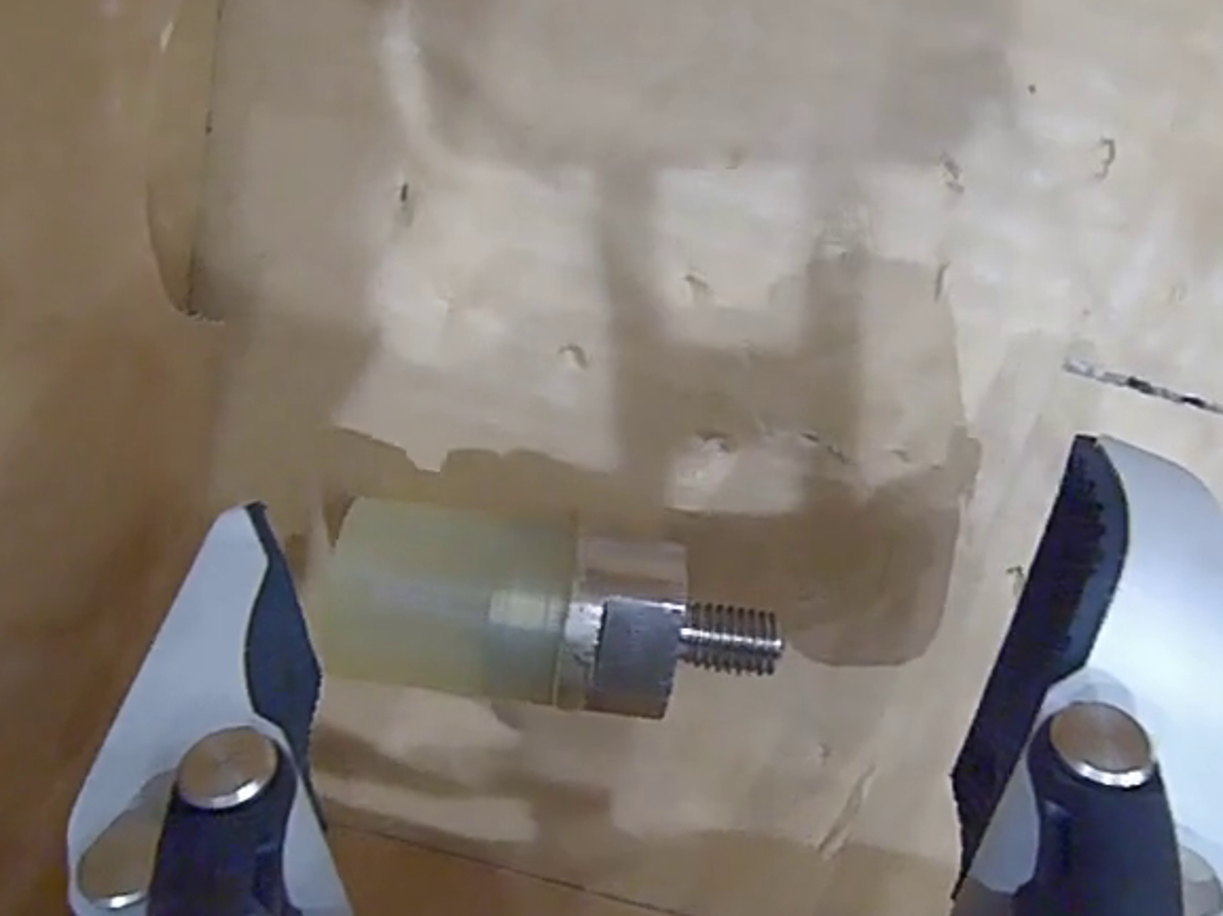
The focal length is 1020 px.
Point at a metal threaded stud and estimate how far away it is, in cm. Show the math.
Pixel: (538, 612)
Opposite edges: (537, 706), (562, 526)
Size in the image = √((562 - 537)² + (706 - 526)²) = 182 px
Physical size ≈ 2.5 cm
Distance = focal length · physical size / size in the image = 1020 · 2.5 / 182 = 14.0 cm
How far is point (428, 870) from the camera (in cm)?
17.2
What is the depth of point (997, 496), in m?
0.15
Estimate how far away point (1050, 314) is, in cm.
13.6
